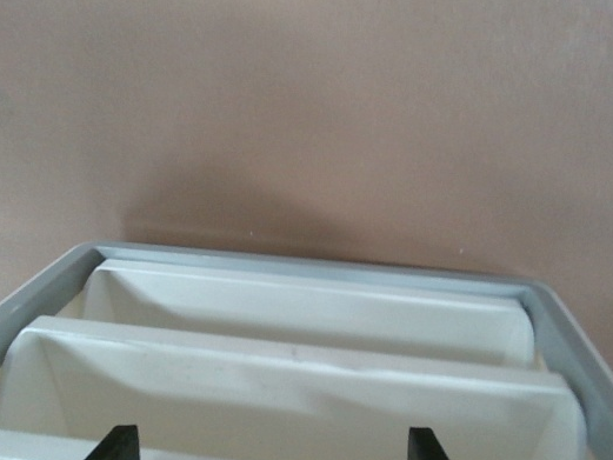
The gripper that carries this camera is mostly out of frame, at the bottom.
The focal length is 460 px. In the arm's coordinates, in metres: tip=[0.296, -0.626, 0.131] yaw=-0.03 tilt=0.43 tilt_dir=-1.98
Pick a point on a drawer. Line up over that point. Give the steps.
Drawer: at (288, 387)
Where the gripper would land: (274, 452)
Error right in the picture ≈ -0.003 m
Error up in the picture ≈ -0.007 m (measured in the arm's xy plane; from this camera angle, the point appears above the landing spot)
Picture right, in the arm's axes = (cos(yaw), sin(yaw)) = (cos(-0.03), sin(-0.03)) = (1.000, -0.030)
Picture up, in the arm's axes = (-sin(yaw), cos(yaw)) = (0.030, 1.000)
Move = error right × picture right + error up × picture up = -0.003 × (1.000, -0.030) + (-0.007) × (0.030, 1.000) = (-0.003, -0.007) m
Target = tip + move = (0.296, -0.626) + (-0.003, -0.007) = (0.293, -0.633) m
Distance to move = √((-0.003)² + (-0.007)²) = 0.008 m
Lined up already (within 0.02 m)? 0.008 < 0.02, so yes
